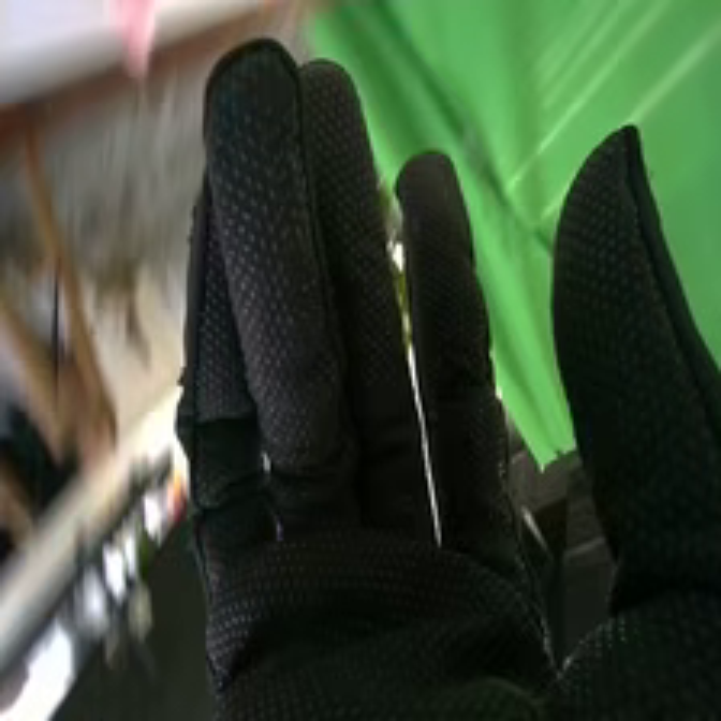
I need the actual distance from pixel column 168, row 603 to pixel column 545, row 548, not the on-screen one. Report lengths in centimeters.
237.8 centimetres
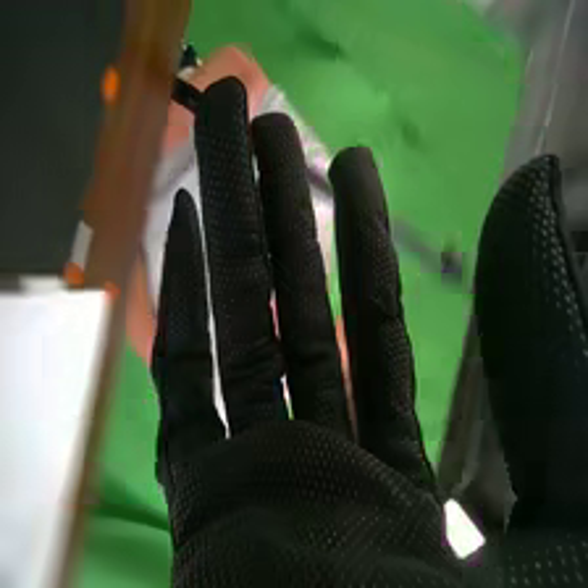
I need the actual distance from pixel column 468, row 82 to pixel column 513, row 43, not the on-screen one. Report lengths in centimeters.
33.2 centimetres
